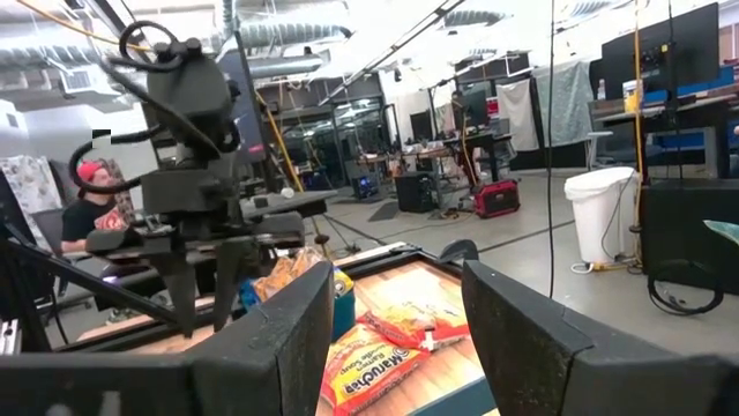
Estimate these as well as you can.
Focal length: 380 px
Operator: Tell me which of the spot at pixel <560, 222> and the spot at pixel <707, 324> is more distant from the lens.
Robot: The spot at pixel <560, 222>.
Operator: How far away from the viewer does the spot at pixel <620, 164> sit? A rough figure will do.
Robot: About 3.5 meters.
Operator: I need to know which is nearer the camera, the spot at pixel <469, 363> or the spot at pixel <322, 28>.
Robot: The spot at pixel <469, 363>.
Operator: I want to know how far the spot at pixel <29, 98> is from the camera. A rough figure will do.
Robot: About 4.2 meters.
